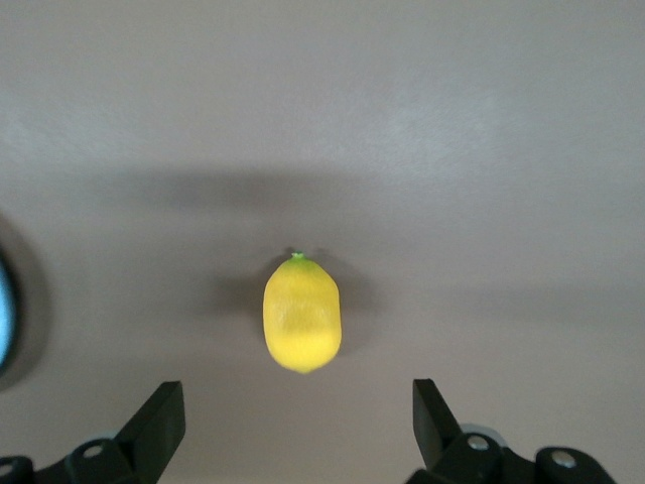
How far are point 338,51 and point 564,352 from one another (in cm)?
30.9

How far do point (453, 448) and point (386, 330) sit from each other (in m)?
0.232

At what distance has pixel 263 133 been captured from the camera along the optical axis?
0.306 meters

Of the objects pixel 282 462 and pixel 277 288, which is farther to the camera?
pixel 282 462

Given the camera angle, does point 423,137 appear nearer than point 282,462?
Yes

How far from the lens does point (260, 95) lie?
301mm

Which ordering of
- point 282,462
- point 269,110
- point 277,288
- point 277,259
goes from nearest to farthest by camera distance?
point 277,288, point 269,110, point 277,259, point 282,462

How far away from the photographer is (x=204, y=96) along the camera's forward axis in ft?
0.993

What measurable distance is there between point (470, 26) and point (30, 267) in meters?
0.409

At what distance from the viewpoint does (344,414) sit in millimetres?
351

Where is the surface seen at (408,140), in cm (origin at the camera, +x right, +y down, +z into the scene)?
(6.5, -8.0, 30.2)

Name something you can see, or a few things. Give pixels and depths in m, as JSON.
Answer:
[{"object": "lemon", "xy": [300, 314], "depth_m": 0.276}]

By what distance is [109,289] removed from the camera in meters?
0.337

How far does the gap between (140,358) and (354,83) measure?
0.299m

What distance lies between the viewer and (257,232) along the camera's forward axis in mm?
322

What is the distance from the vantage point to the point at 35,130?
31.4 centimetres

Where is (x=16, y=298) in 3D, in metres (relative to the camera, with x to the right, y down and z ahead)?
(-0.273, 0.049, 0.342)

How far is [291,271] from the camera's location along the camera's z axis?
0.947ft
